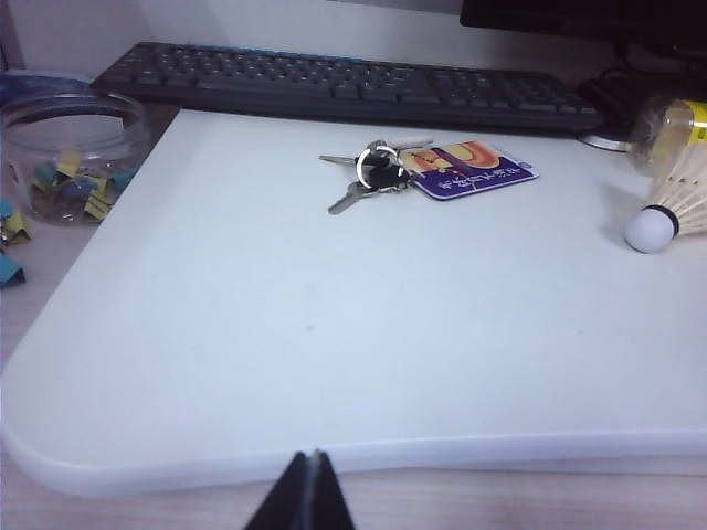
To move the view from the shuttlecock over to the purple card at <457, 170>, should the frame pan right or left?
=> Left
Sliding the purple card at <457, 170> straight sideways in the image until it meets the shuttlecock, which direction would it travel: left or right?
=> Right
